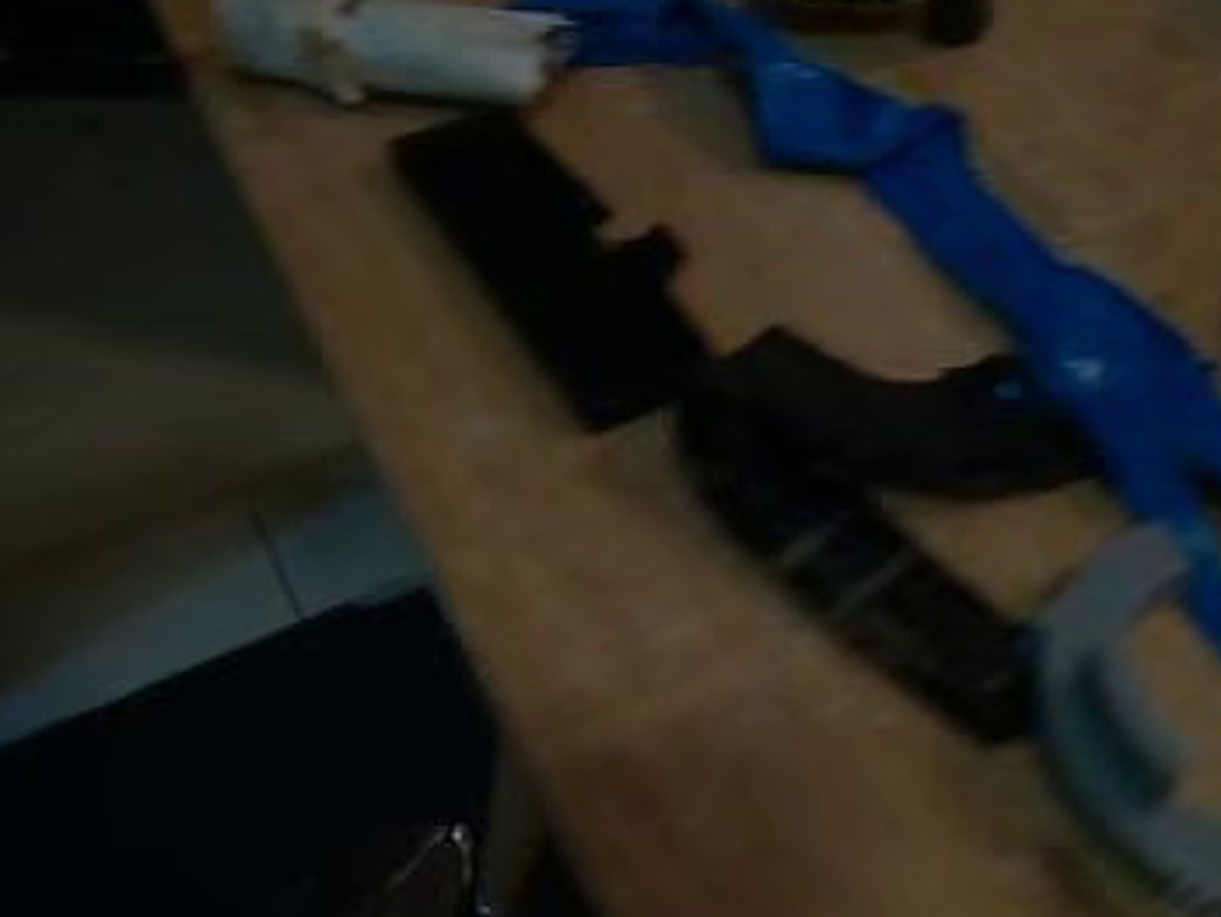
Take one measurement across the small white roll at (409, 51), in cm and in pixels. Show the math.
Real span ≈ 7.7 cm
Opposite edges: (218, 14), (548, 78)
Span in the image = √((548 - 218)² + (78 - 14)²) = 336 px
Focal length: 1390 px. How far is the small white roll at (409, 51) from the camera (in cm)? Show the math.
Distance from the camera = focal length · real span / span in the image = 1390 · 7.7 / 336 = 31.9 cm
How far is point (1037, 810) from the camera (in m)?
0.22
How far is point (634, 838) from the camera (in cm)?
21.9
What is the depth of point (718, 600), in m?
0.24
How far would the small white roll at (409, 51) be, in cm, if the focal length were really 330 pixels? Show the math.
Distance from the camera = focal length · real span / span in the image = 330 · 7.7 / 336 = 7.6 cm
